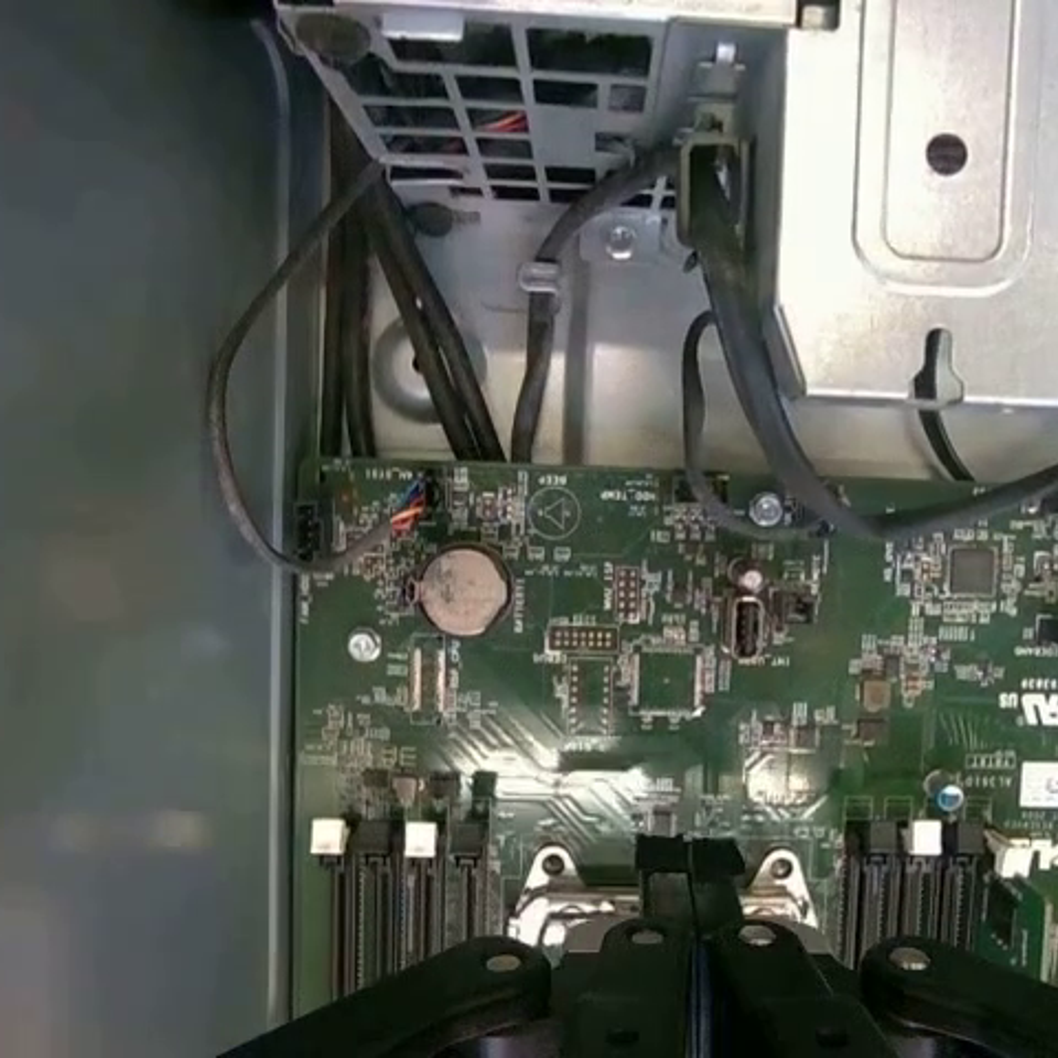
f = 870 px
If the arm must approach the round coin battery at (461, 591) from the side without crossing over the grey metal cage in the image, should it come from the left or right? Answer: left
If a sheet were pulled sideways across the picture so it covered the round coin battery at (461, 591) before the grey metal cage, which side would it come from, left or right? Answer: left
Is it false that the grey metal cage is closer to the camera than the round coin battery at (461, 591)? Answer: no
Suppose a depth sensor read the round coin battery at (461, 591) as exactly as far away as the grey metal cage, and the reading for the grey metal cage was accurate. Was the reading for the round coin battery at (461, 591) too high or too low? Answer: too low
